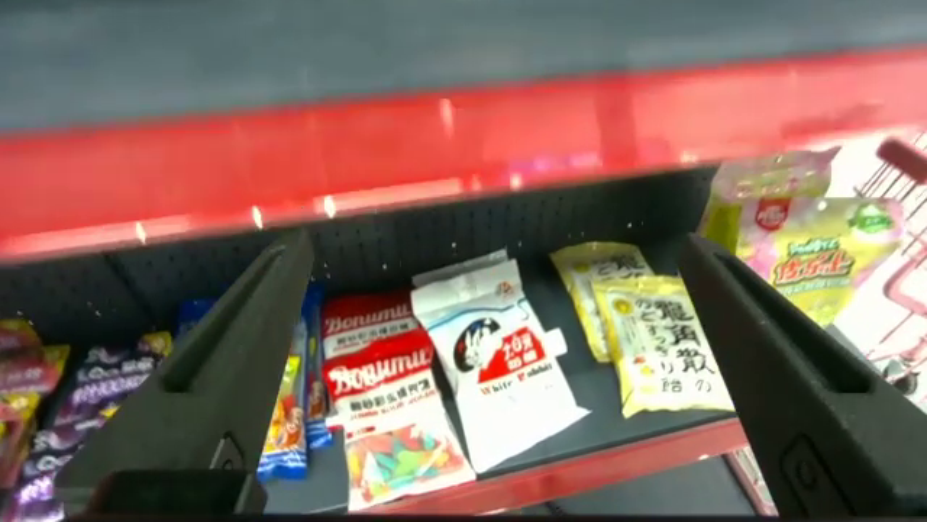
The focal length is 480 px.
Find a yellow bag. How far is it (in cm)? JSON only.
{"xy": [653, 332], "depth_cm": 58.6}
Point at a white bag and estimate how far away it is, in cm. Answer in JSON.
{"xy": [485, 354], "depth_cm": 54.3}
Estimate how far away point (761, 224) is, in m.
0.508
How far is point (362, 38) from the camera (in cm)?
22.0
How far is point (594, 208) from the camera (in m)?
0.672
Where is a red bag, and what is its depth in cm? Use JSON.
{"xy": [384, 392], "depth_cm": 51.5}
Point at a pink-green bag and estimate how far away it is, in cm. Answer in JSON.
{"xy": [811, 239], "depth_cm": 50.8}
